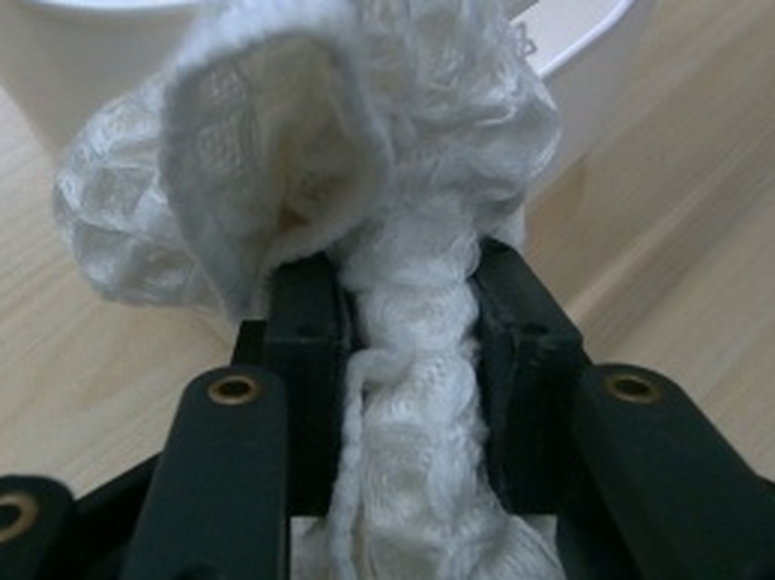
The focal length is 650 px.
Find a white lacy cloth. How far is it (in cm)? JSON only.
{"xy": [339, 130], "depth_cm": 8.1}
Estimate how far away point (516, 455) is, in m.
0.08
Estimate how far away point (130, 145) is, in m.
0.09
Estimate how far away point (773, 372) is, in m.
0.20
